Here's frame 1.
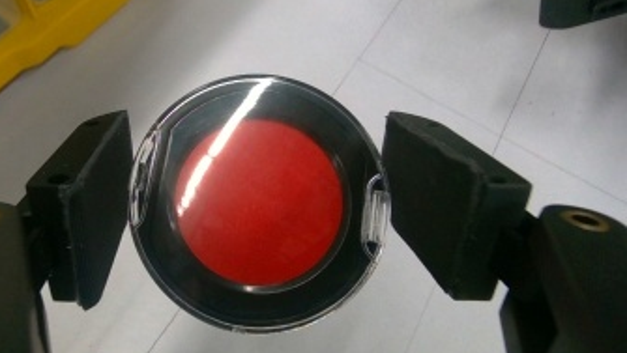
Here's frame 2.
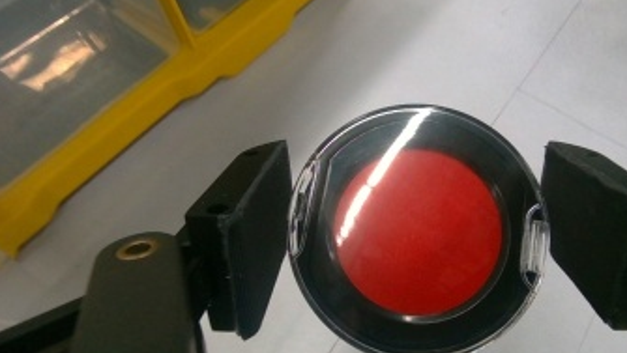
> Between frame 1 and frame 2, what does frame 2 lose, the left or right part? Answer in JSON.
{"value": "right"}
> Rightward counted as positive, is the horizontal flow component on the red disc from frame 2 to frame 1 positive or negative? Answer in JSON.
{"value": "negative"}
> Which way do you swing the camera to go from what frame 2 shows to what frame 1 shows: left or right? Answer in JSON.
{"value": "right"}
